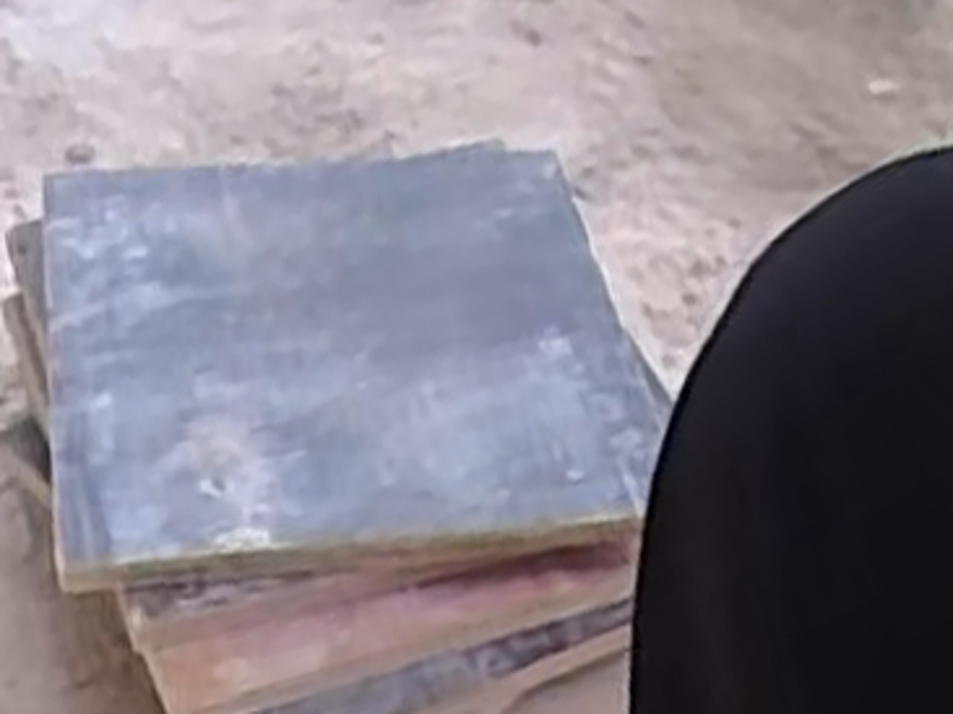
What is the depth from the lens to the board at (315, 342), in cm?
83.8
